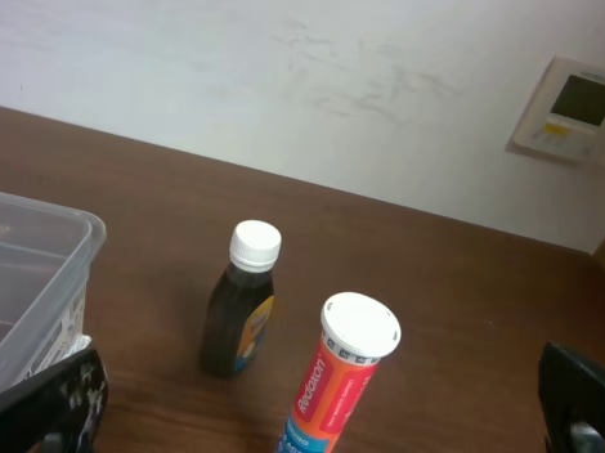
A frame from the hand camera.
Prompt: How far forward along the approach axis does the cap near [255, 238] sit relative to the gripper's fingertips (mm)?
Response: approximately 154 millimeters

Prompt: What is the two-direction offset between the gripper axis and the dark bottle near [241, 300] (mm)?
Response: left: 41 millimeters; down: 84 millimeters

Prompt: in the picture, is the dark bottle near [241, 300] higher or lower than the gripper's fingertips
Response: higher

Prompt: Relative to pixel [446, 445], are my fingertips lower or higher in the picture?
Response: higher

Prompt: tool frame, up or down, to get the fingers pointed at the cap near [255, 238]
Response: down

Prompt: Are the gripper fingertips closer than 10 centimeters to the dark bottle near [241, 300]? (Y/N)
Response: N

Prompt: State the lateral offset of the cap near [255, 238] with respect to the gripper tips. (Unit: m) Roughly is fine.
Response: left: 0.03 meters

